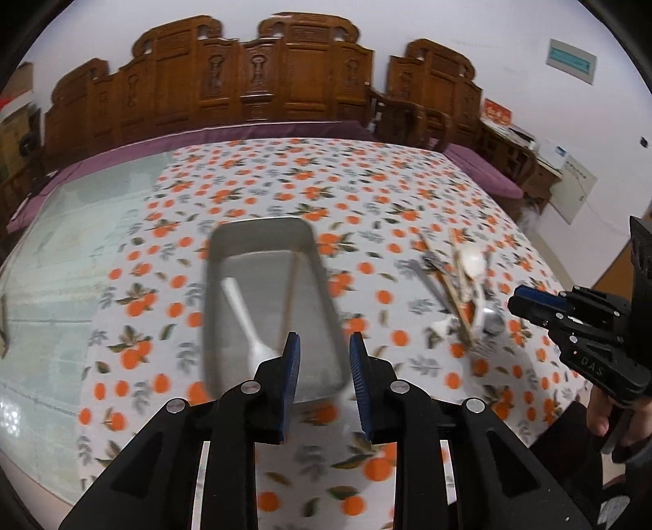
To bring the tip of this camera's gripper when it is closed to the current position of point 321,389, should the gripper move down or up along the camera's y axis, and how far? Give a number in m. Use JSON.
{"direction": "down", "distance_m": 0.071}

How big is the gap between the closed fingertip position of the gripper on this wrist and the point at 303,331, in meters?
0.131

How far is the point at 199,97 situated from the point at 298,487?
1.445 m

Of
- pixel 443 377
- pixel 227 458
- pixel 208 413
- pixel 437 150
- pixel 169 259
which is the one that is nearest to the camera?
pixel 227 458

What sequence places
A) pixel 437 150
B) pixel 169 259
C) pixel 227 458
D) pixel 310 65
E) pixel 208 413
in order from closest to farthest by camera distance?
pixel 227 458 → pixel 208 413 → pixel 169 259 → pixel 437 150 → pixel 310 65

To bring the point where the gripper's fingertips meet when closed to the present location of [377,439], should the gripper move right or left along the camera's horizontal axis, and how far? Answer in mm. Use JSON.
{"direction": "right", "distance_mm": 17}

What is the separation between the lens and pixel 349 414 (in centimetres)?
20.7

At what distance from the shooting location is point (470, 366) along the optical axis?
0.248 metres

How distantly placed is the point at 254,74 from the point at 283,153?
0.830 m

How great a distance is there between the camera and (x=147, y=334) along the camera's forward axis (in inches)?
8.87

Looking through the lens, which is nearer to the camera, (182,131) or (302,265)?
(302,265)

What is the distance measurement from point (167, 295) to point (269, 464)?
0.728 feet

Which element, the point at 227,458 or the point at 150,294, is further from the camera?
the point at 150,294

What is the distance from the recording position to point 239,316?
0.253 m

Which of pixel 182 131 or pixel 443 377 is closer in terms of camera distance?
pixel 443 377

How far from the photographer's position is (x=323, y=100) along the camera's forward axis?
1.057 meters

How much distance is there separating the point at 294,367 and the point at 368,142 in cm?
73.3

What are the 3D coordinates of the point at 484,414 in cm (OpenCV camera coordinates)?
(5.2, 4.5, 6.1)

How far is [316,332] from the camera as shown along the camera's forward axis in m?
0.260

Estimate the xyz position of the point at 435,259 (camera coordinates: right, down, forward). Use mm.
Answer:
(167, -27, 358)

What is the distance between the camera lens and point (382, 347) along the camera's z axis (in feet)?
0.843

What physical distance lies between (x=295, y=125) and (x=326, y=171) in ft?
2.417

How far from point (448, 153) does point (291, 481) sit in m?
1.337

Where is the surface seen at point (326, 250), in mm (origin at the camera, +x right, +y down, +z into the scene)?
(1, -36, 340)

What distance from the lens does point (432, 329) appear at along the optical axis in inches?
10.97

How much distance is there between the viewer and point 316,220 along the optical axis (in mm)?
382

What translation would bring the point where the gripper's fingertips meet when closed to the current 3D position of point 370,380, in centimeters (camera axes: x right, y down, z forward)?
(1.7, 0.4, -4.3)
